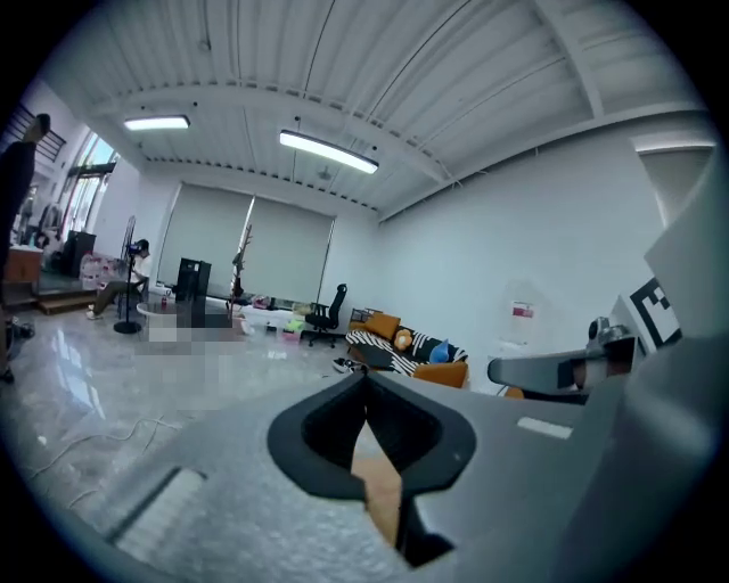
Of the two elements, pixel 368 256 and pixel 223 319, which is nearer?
pixel 223 319

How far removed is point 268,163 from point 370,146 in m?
1.923

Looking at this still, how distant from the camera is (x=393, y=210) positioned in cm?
327.6

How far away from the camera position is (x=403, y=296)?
2720 mm

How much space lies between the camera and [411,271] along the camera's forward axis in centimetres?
264.8

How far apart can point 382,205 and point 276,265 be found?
2.565m

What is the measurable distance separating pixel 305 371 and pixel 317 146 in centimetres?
264.1

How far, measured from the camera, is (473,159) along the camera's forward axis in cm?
153.4

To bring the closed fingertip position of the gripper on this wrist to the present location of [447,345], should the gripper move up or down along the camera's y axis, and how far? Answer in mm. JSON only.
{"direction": "down", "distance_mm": 503}

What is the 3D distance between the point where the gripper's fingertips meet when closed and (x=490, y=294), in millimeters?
1794

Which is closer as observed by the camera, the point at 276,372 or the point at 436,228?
the point at 276,372

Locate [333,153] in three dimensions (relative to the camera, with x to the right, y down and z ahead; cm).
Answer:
(-35.5, -159.9, 165.6)

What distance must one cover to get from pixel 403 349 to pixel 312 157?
10.478 ft

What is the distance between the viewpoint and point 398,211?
3.133 metres

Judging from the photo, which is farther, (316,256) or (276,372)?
(316,256)

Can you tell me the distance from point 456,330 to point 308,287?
113.50 inches

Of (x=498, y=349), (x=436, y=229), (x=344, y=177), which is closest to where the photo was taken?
(x=498, y=349)

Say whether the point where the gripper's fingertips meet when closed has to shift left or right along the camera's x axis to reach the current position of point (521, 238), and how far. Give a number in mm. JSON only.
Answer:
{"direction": "right", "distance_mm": 1407}

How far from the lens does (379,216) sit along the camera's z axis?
12.451ft

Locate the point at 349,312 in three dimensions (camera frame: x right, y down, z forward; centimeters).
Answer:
(-32.6, 46.1, 372.2)

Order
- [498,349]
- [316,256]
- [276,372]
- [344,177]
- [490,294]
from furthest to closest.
[316,256]
[344,177]
[276,372]
[490,294]
[498,349]

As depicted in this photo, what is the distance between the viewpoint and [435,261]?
7.223 ft

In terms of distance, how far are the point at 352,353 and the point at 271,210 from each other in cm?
320.1

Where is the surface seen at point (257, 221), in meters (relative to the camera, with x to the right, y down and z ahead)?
(-2.131, -1.412, 3.007)

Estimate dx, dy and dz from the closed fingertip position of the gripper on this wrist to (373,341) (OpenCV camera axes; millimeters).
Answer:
(119, 650, 2269)

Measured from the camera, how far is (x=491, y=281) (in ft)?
4.735

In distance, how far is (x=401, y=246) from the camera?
3.046 m
